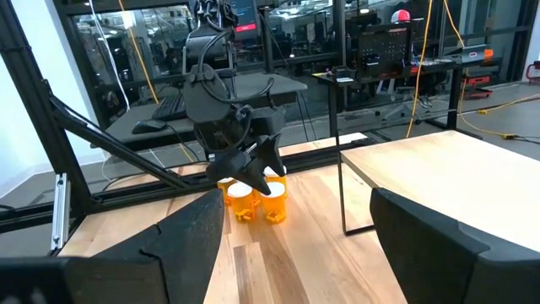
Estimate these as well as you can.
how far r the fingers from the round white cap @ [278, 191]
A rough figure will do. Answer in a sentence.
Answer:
The gap from the gripper tips to the round white cap @ [278, 191] is around 38 cm.
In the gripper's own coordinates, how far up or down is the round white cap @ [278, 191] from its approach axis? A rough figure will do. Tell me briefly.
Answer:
It's 18 cm down.
